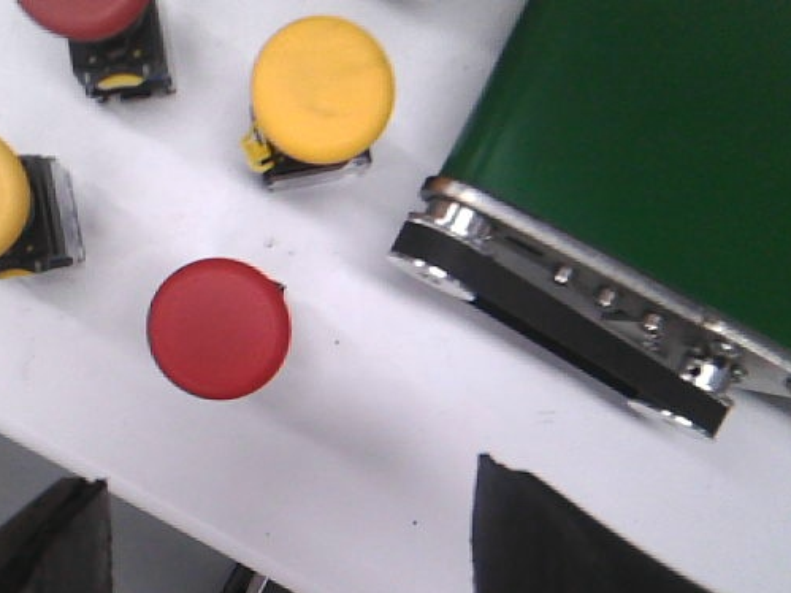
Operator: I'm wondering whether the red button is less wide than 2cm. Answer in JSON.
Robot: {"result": false}
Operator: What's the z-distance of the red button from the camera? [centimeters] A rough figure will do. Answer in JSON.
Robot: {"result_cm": 21}
